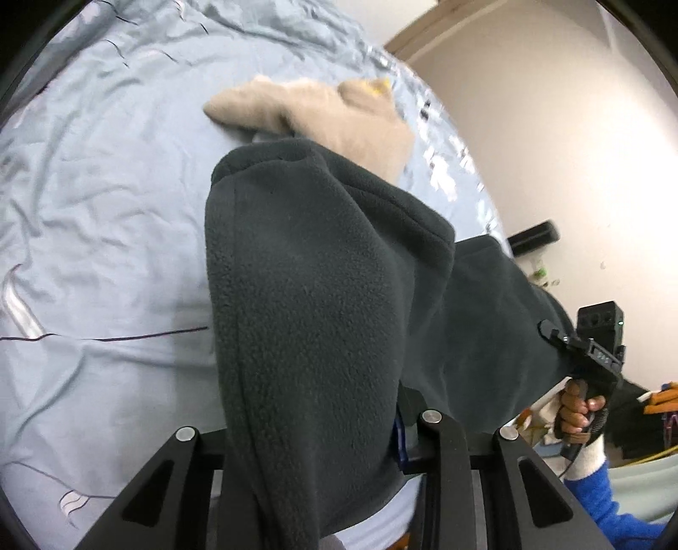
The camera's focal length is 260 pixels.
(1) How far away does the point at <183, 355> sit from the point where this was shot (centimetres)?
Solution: The point at <183, 355> appears at a camera distance of 22.3 cm.
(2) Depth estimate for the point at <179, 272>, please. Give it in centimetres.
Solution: The point at <179, 272> sits 23.7 cm from the camera.
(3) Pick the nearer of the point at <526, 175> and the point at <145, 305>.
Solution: Checking the point at <526, 175> against the point at <145, 305>, the one with less depth is the point at <145, 305>.
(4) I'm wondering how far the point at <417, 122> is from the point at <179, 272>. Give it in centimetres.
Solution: The actual distance between the point at <179, 272> and the point at <417, 122> is close to 70.9 cm.
